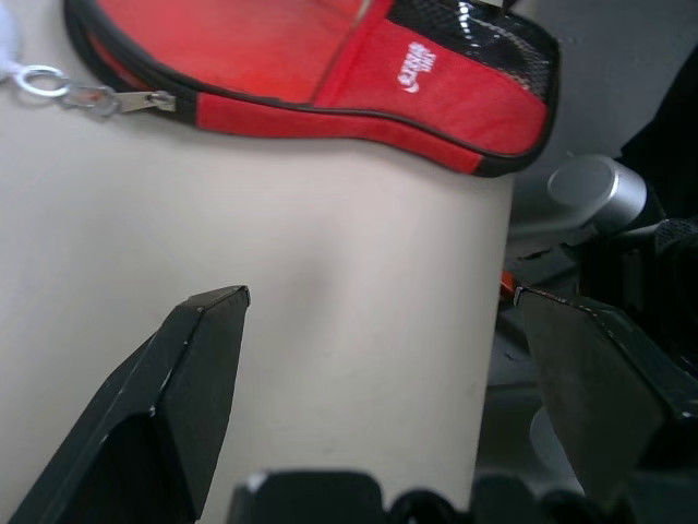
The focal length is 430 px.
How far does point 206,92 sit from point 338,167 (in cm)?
7.1

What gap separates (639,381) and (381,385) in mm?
124

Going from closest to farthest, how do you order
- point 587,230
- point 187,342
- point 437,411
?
1. point 187,342
2. point 437,411
3. point 587,230

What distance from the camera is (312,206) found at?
207mm

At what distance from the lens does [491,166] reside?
22.1cm

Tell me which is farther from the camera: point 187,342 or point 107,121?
point 107,121

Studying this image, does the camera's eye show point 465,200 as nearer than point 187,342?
No

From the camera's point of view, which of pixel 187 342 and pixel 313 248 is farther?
pixel 313 248

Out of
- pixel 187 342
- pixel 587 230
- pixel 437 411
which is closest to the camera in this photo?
pixel 187 342

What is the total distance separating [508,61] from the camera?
0.799 ft

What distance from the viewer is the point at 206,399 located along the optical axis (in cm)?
7.3

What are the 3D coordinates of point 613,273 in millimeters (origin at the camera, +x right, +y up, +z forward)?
(237, -8, 380)

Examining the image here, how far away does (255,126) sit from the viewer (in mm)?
208

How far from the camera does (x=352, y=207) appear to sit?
21.2 cm

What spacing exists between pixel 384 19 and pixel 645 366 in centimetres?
23.8

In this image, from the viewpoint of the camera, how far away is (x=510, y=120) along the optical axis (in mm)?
229

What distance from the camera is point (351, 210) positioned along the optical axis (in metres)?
0.21

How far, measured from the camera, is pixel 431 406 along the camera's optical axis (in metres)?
0.18

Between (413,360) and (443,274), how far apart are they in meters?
0.05

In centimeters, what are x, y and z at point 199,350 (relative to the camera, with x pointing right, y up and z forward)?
(-2.5, -1.4, 7.1)

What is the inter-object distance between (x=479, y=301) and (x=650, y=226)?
0.27 metres

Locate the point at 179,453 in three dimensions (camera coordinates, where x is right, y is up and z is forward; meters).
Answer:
(-0.025, -0.028, 0.063)

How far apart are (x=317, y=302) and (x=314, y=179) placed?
0.213ft
